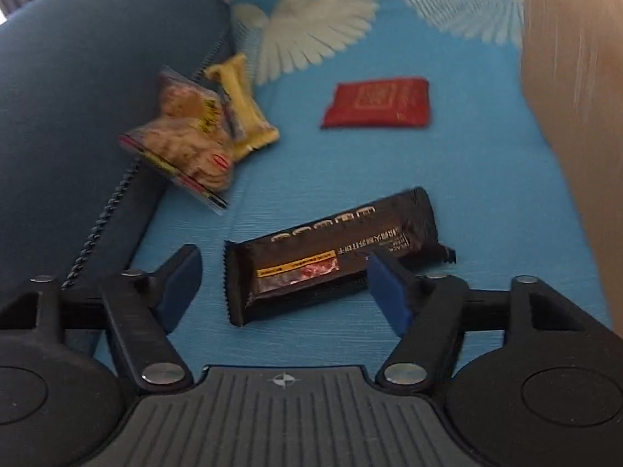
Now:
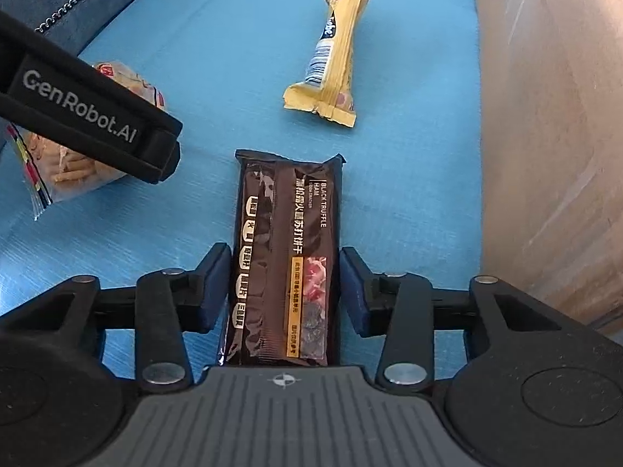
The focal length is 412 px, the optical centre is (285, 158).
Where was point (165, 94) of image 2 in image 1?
hidden
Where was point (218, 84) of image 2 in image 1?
hidden
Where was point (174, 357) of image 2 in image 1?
on the gripper
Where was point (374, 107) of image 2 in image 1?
hidden
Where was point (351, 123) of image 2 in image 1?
hidden
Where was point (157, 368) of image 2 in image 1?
on the gripper
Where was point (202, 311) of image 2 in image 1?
on the gripper
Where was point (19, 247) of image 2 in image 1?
out of view
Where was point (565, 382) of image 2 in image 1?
on the gripper
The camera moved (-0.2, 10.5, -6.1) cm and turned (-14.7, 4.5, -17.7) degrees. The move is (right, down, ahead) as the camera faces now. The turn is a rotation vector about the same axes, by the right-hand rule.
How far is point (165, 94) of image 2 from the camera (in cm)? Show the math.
Match in image 1: hidden, so can't triangulate
Depth by eye ~ 24.4 cm
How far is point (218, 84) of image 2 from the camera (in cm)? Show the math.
Match in image 1: hidden, so can't triangulate
Depth by eye ~ 24.7 cm
